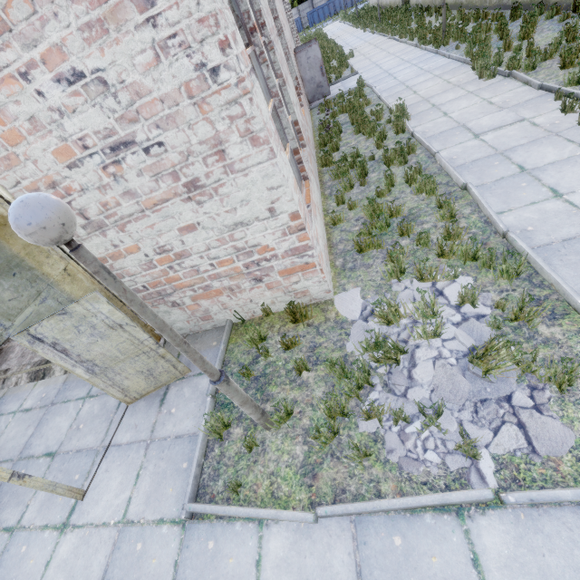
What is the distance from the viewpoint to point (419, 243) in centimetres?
512

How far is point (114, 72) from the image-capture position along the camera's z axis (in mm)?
2881

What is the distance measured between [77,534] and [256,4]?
30.5ft

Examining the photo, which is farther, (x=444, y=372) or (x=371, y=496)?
(x=444, y=372)

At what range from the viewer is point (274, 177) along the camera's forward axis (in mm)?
3592

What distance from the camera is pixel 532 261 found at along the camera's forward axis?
4.02m

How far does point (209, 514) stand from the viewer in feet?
11.2

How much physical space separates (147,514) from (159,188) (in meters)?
4.16

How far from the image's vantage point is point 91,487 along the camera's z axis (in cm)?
427

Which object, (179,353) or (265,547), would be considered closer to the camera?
(265,547)

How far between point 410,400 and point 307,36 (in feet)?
174

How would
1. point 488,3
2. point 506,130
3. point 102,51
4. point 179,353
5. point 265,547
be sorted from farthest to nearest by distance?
point 488,3
point 506,130
point 179,353
point 265,547
point 102,51

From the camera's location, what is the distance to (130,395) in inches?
188

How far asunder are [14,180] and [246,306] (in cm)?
356

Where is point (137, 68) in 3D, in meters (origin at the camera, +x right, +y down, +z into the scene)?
(-1.50, -2.18, 2.86)

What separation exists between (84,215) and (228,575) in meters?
4.64

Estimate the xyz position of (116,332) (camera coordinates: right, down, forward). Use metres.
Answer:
(-2.40, 0.58, 4.01)

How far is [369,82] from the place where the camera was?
13.1m

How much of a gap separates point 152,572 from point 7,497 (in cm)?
342

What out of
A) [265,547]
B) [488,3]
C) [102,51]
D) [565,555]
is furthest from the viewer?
[488,3]

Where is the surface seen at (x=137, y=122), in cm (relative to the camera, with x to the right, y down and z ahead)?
(-168, -184, 320)

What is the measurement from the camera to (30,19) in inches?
103

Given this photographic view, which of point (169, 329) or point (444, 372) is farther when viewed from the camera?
point (444, 372)
